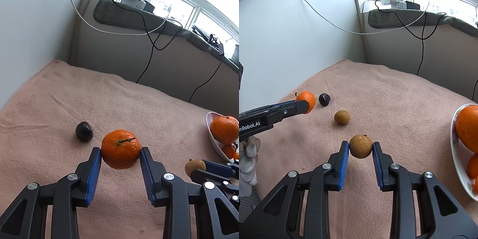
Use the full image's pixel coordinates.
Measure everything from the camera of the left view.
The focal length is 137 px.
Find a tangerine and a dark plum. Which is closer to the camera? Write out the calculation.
Tangerine: at (121, 149), depth ≈ 10.9 cm
Dark plum: at (84, 132), depth ≈ 17.7 cm
Compare the depths: 10.9 < 17.7
Closer: tangerine
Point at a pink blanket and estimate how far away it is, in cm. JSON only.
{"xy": [34, 101], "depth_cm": 19.7}
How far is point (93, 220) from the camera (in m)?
0.112
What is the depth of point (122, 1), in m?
0.364
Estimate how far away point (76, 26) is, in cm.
36.5
